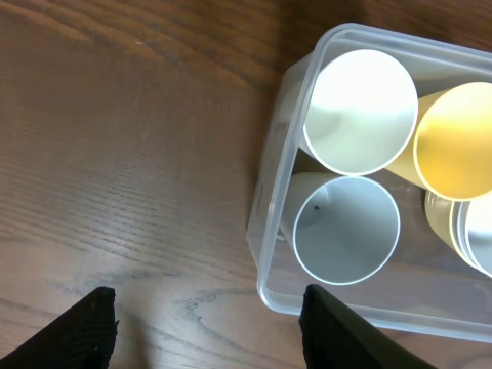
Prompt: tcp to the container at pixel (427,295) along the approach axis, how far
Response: 188 millimeters

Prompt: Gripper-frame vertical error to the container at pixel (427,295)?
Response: 183 millimeters down

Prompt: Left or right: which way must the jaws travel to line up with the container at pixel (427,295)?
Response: right

